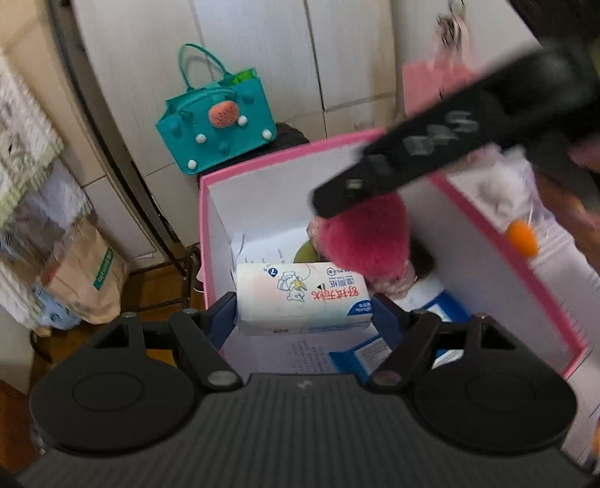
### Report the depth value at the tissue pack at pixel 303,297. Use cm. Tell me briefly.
The z-distance from the camera to the tissue pack at pixel 303,297 is 15.5 cm.

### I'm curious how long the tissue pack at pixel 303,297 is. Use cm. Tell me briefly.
Measured end to end, the tissue pack at pixel 303,297 is approximately 7.6 cm.

